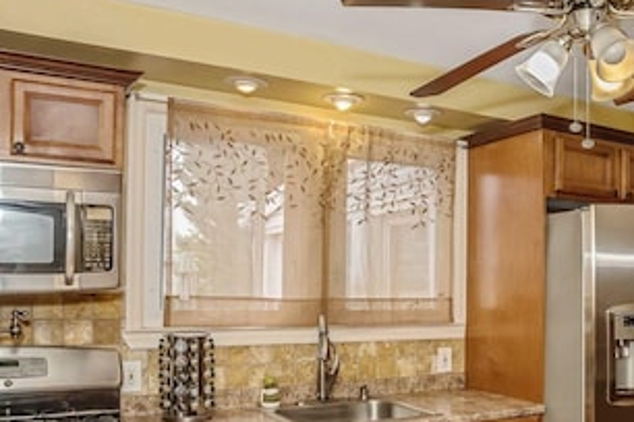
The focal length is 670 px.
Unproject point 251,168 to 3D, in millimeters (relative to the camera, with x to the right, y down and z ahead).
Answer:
(-280, -185, 3220)

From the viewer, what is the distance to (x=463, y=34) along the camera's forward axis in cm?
285

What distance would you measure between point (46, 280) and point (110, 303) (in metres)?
0.42

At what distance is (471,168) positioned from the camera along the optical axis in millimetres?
3625

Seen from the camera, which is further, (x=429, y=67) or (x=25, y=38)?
(x=429, y=67)

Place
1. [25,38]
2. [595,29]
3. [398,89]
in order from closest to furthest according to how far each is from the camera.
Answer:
[595,29]
[25,38]
[398,89]

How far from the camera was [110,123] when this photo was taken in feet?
8.89

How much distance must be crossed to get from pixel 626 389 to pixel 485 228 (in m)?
1.10

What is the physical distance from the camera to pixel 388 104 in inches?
131

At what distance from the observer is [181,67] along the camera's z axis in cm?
293

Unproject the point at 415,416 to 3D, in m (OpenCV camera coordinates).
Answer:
(0.43, 0.90, 2.83)

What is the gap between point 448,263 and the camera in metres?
3.58

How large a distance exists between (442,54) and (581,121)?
0.92 meters

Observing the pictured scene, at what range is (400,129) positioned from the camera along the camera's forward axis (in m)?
3.58

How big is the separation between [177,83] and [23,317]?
45.3 inches

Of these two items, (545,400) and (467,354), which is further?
(467,354)

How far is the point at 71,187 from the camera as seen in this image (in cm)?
263

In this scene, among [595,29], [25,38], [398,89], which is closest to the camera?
[595,29]

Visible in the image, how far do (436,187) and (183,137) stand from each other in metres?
1.31

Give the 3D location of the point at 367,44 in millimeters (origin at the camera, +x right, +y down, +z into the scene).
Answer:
(241, -729, 3081)

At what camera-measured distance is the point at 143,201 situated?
3.05m

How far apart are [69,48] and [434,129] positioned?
1.78m

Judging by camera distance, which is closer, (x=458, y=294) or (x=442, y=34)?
(x=442, y=34)
